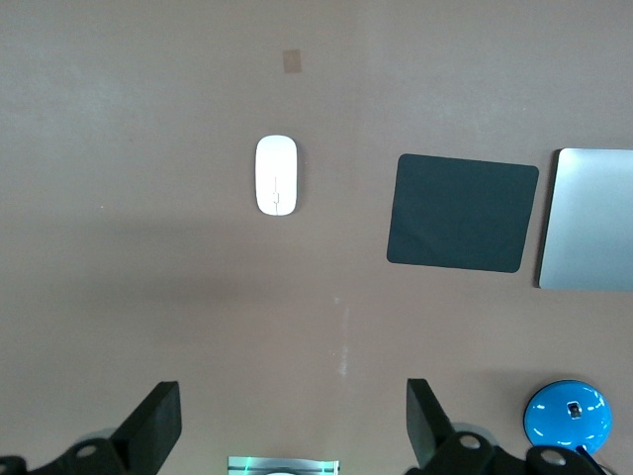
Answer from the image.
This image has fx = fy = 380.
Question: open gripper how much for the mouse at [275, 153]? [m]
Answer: 0.058 m.

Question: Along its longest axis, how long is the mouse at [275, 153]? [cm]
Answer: 11.3 cm.

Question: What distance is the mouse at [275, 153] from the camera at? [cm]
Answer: 53.7 cm.

